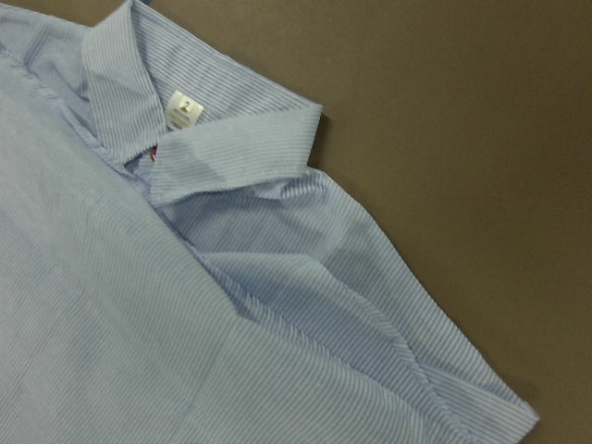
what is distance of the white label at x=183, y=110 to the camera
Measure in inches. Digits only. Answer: 11
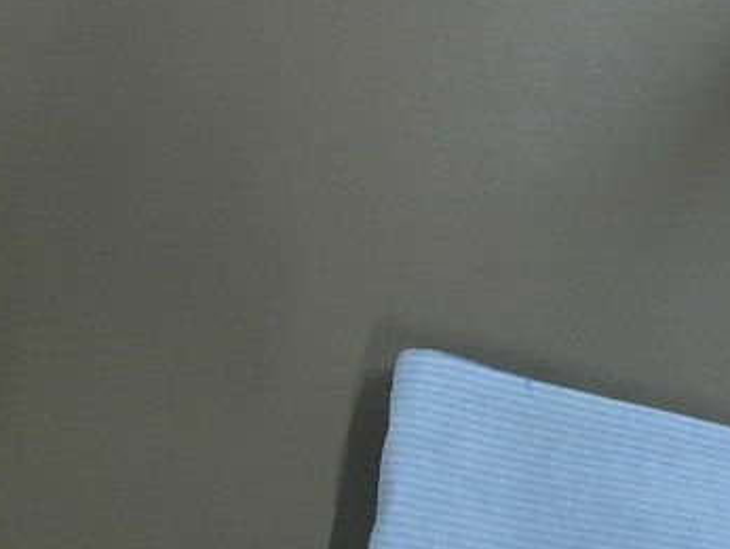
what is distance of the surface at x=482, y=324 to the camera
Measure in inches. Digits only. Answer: 12
